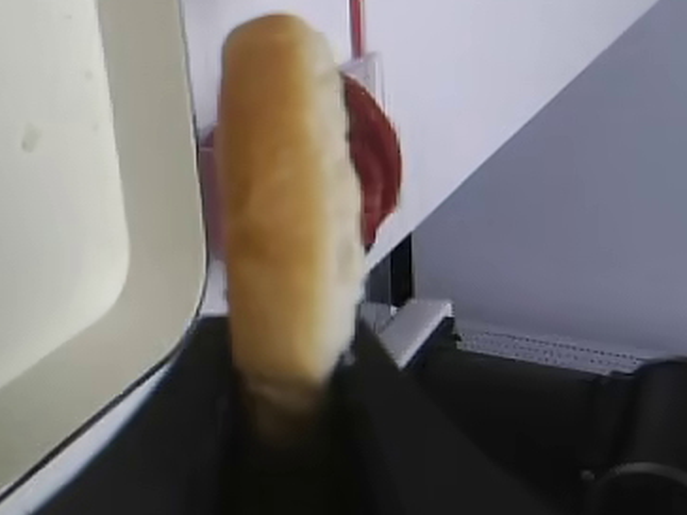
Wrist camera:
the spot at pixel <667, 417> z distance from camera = 44 cm
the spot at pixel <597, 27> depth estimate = 95 cm
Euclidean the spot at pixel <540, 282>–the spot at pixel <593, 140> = 32 cm
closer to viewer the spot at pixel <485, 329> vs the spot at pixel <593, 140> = the spot at pixel <593, 140>
